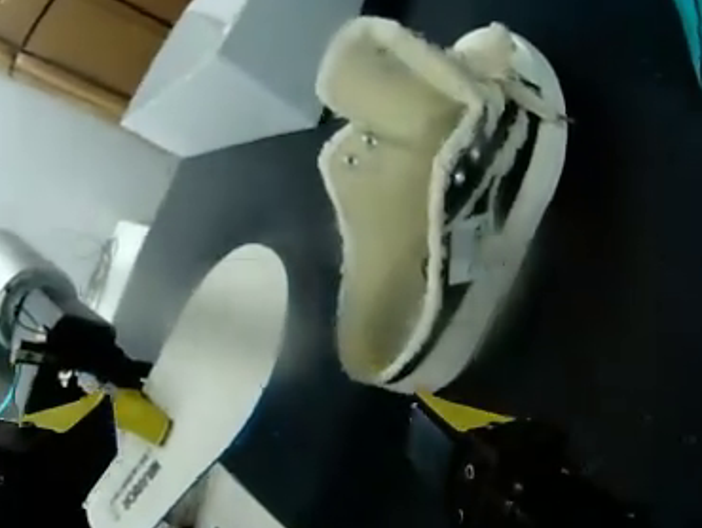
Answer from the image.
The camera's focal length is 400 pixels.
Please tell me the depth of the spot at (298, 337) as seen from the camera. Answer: 336 mm
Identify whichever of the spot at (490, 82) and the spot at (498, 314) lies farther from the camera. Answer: the spot at (498, 314)
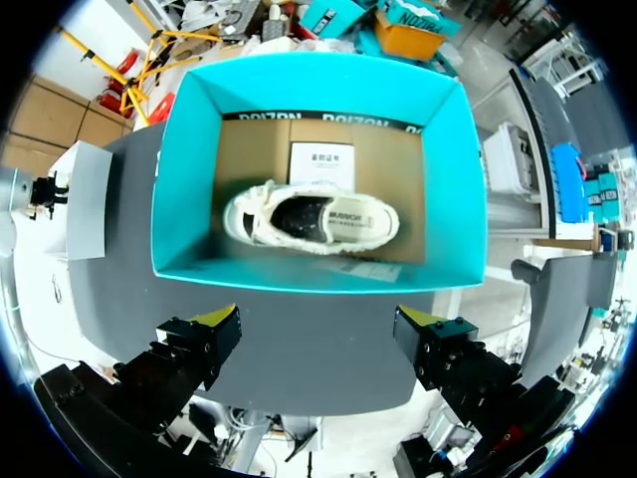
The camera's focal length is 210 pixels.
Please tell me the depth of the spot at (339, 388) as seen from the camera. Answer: 353 mm
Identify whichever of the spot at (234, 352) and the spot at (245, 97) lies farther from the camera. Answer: the spot at (234, 352)
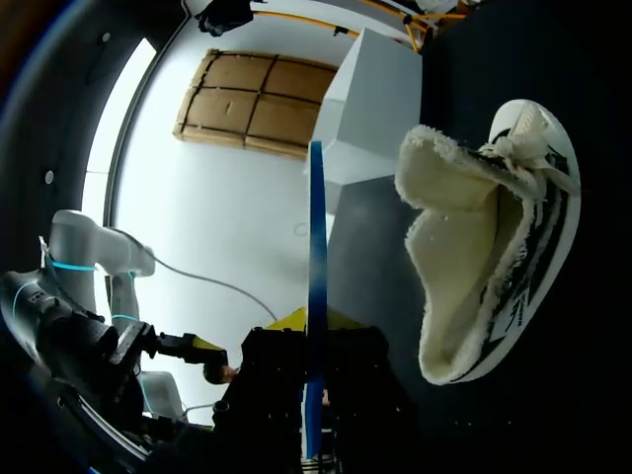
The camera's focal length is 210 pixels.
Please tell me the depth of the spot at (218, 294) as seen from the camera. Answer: 1472 mm
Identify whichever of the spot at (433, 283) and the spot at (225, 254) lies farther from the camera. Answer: the spot at (225, 254)
